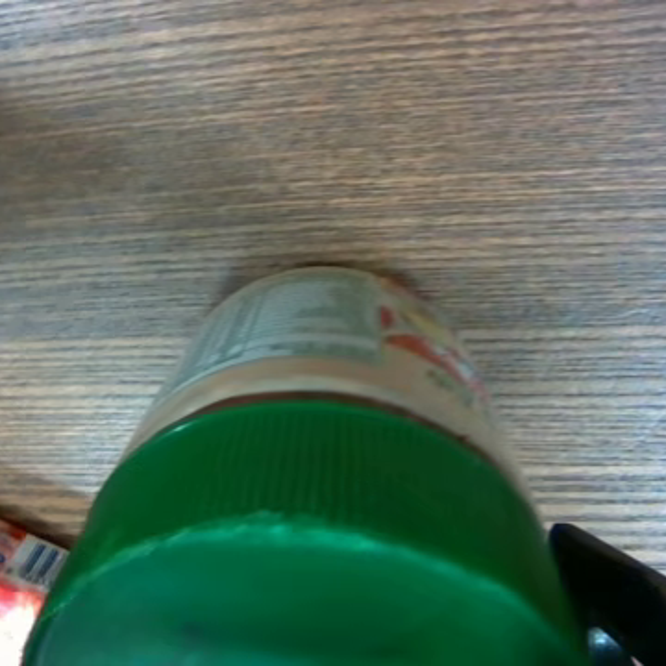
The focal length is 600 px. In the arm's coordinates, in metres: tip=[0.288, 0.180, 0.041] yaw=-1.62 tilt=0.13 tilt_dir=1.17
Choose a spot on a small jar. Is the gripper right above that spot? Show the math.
Small jar: at (313, 533)
Spot straight below the gripper: (285, 394)
Error right in the picture ≈ 0.009 m
Error up in the picture ≈ 0.027 m, after correcting for the viewing angle (in raw pixels, the point is below the landing spot)
Picture right, in the arm's axes = (cos(yaw), sin(yaw)) = (cos(-1.62), sin(-1.62)) = (-0.049, -0.999)
Picture up, in the arm's axes = (-sin(yaw), cos(yaw)) = (0.999, -0.049)
Move = error right × picture right + error up × picture up = 0.009 × (-0.049, -0.999) + 0.027 × (0.999, -0.049) = (0.027, -0.010) m
Goal = tip + move = (0.288, 0.180) + (0.027, -0.010) = (0.315, 0.170) m
Length of the move = √(0.027² + (-0.010)²) = 0.029 m
Lined up (within 0.02 m)? 0.029 ≥ 0.02, so no
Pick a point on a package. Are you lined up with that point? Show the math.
Package: at (23, 561)
Spot straight below the gripper: (285, 394)
Error right in the picture ≈ -0.069 m
Error up in the picture ≈ -0.049 m
Picture right, in the arm's axes = (cos(yaw), sin(yaw)) = (cos(-1.62), sin(-1.62)) = (-0.049, -0.999)
Picture up, in the arm's axes = (-sin(yaw), cos(yaw)) = (0.999, -0.049)
Move = error right × picture right + error up × picture up = -0.069 × (-0.049, -0.999) + (-0.049) × (0.999, -0.049) = (-0.046, 0.071) m
Goal = tip + move = (0.288, 0.180) + (-0.046, 0.071) = (0.242, 0.251) m
Length of the move = √((-0.046)² + 0.071²) = 0.085 m
Lined up (within 0.02 m)? 0.085 ≥ 0.02, so no
